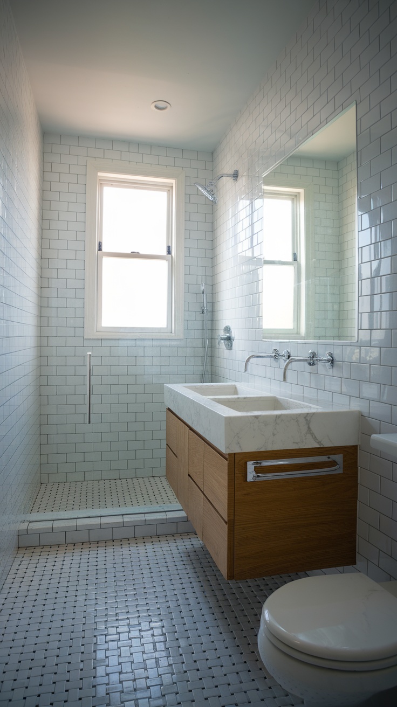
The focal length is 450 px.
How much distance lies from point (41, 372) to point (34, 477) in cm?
86

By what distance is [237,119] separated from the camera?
11.0 ft

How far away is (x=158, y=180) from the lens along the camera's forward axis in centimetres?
397

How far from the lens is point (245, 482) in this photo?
69.7 inches

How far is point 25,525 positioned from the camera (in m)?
2.77

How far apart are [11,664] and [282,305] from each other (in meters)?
2.07

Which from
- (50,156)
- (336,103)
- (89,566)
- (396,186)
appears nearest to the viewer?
(396,186)

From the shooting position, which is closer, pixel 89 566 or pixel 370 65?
pixel 370 65

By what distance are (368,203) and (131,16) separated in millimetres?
1664

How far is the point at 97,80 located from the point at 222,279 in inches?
66.4

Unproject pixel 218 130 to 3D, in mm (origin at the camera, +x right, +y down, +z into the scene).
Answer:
(159, -1804, 3625)

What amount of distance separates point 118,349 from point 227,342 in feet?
3.13

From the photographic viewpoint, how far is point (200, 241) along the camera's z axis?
13.2ft

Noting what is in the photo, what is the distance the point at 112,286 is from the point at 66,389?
0.97 m

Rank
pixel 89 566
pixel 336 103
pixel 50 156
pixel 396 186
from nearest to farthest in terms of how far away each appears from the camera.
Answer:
pixel 396 186
pixel 336 103
pixel 89 566
pixel 50 156

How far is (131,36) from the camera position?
253 centimetres

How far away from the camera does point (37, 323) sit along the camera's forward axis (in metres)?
3.63

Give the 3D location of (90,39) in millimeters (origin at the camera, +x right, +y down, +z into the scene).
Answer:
(-619, -1803, 2566)

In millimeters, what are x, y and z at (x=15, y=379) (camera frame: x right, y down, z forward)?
(-1088, 153, 2670)

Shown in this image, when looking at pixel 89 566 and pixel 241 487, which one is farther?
pixel 89 566

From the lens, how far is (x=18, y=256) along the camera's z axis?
274 cm

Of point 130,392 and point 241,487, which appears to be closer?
point 241,487

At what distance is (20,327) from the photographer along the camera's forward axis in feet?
9.23
